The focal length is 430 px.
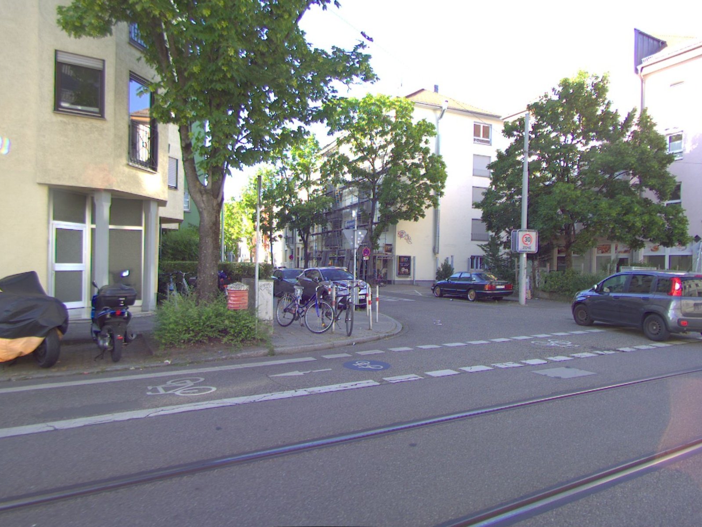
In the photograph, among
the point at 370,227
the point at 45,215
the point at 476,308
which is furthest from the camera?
the point at 370,227

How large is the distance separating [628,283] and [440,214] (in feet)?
88.8

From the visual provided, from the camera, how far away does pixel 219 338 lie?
7312 mm

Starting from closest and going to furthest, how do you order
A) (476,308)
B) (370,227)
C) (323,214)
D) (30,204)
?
(30,204) < (476,308) < (370,227) < (323,214)

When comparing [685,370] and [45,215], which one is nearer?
[685,370]

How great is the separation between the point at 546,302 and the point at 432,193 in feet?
52.3

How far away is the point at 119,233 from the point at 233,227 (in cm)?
6427

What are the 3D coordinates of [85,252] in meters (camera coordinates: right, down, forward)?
(-7.26, -0.29, 11.40)

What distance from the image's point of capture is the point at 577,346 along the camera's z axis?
8533mm

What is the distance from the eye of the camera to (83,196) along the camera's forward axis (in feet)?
37.2

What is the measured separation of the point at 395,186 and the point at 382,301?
1433cm

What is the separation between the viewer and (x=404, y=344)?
26.9 feet

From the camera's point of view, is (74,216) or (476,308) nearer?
(74,216)

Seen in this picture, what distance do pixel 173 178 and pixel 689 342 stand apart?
17866 millimetres

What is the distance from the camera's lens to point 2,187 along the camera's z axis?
8.54m

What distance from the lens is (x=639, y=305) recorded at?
10167mm

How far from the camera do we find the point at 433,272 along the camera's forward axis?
37104 mm

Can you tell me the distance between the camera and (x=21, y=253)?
28.6ft

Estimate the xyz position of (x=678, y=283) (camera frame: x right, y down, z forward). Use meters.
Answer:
(6.90, 0.41, 9.54)

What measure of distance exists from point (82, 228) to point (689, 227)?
28702 millimetres

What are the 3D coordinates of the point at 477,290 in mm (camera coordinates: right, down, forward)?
(5912, 1210, 20637)

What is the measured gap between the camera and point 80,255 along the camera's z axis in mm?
11358

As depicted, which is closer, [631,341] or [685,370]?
[685,370]
